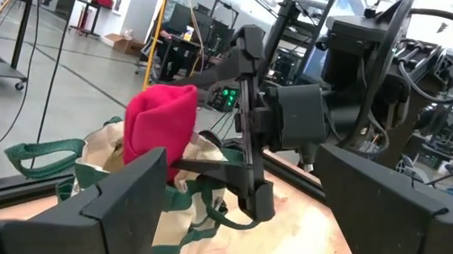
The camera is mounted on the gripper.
- Check the distance from my fingertips to the bag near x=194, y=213.
1. 5 cm 2. 29 cm 3. 8 cm 4. 16 cm
- 4.
